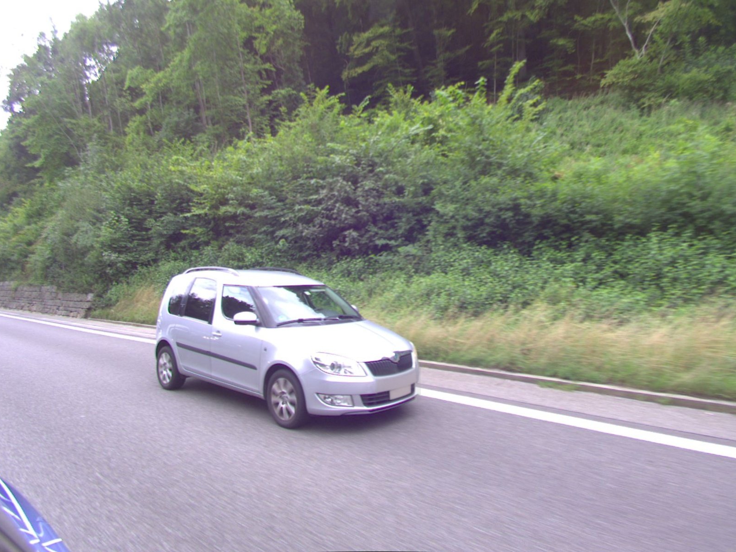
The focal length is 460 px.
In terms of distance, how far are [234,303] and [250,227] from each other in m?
10.5

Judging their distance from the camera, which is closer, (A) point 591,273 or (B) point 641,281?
(B) point 641,281

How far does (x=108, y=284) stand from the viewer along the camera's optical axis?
1930cm

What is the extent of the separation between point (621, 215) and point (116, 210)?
19.6 m

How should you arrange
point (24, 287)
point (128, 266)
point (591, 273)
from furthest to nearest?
point (24, 287) > point (128, 266) > point (591, 273)

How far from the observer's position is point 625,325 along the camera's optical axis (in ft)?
25.3

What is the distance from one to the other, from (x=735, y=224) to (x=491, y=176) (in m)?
5.10

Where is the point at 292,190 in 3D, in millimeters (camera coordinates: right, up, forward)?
(-2441, 2712, 15042)

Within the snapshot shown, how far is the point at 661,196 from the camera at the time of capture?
9259 mm

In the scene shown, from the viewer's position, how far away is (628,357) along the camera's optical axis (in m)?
5.89

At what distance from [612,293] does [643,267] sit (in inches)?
51.0

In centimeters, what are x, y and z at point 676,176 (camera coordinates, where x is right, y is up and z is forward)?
(642, 200, 938)

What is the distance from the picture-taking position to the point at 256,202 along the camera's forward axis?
16.5 metres

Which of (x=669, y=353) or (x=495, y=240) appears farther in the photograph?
(x=495, y=240)

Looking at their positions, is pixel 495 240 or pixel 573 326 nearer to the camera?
pixel 573 326

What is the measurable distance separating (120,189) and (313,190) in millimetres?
10631

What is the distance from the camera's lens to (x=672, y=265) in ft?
27.5

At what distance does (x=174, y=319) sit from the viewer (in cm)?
623

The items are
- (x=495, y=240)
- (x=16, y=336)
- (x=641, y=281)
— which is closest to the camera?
(x=641, y=281)

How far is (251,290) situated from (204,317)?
1.22m

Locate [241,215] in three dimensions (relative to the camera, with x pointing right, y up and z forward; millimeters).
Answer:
(-5056, 2335, 18455)

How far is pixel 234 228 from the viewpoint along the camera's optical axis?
19463 millimetres

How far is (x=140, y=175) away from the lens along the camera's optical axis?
2181 cm
